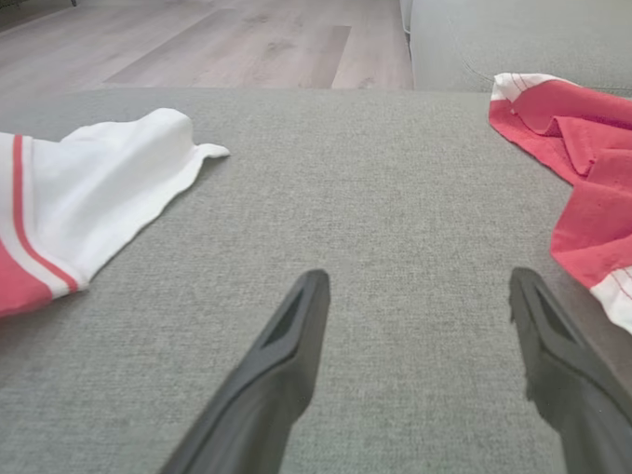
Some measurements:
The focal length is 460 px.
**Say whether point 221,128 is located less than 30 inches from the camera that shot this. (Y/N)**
Y

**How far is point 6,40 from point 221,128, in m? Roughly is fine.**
That's roughly 2.22 meters.

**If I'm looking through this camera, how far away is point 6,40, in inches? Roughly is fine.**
About 82 inches.

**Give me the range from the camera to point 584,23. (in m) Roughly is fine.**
That's 0.64 meters.

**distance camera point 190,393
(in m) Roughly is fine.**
I'd say 0.16 meters.

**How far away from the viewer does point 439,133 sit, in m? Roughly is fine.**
Its depth is about 0.30 meters.

